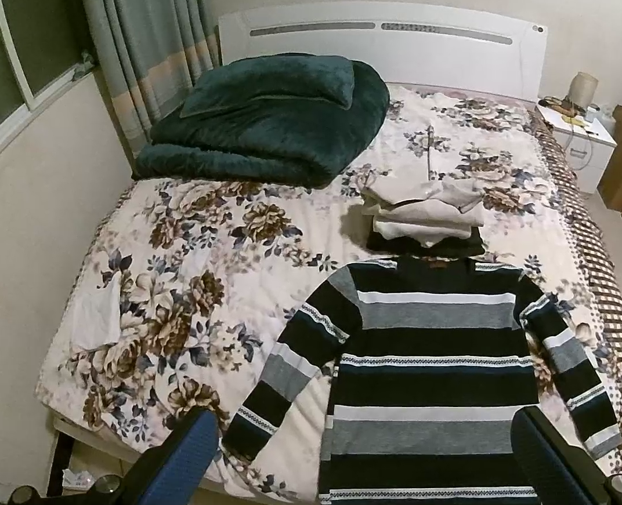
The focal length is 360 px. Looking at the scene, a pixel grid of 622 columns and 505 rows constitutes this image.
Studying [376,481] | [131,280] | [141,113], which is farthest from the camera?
[141,113]

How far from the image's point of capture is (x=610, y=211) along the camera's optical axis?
5.100 feet

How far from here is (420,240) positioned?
33.61 inches

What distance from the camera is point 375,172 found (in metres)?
1.142

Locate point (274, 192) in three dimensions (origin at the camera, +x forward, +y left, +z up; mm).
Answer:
(1119, 119, 193)

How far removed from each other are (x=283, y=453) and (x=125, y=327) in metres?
0.527

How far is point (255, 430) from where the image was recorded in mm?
644

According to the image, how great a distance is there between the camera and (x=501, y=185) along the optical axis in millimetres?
1040

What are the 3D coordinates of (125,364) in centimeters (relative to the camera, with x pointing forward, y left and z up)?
(76.4, 47.3, -25.6)

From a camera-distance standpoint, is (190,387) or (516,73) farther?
(516,73)

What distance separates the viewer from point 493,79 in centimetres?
155.1

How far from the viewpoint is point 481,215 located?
0.784 m

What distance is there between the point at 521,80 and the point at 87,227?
2158 mm

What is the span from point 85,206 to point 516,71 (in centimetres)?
210.9

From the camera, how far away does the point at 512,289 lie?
0.749m

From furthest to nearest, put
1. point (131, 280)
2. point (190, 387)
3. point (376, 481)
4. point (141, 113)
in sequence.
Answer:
point (141, 113)
point (131, 280)
point (190, 387)
point (376, 481)

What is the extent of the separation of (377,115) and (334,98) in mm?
201

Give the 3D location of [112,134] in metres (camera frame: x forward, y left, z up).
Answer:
(1.357, 0.902, 0.552)

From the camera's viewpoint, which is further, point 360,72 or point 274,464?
point 360,72

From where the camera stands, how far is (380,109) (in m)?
1.370

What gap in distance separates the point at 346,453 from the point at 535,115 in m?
1.702

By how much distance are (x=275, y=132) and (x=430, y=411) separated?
36.42 inches
